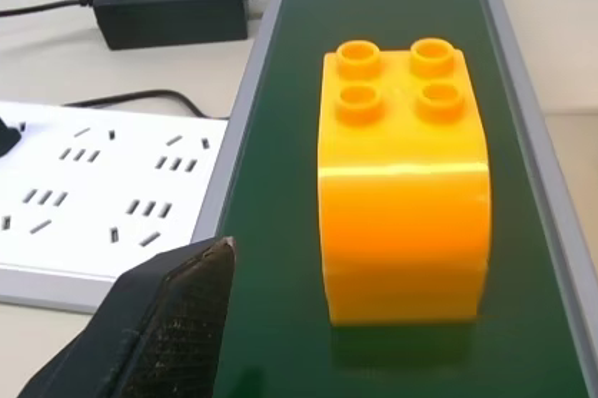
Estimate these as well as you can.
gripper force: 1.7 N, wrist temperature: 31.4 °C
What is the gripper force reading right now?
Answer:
1.7 N
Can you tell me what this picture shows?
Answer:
A yellow-orange toy block with four studs on top sits on a dark green surface with grey edges, beside a white power strip, with a black gripper finger in the foreground.
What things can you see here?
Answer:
A toy block, a green surface with grey edges, a power strip, cables, a black box and a gripper finger
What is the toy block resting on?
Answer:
A dark green surface with grey edges
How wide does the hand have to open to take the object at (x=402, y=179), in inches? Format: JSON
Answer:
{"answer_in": 1.3}
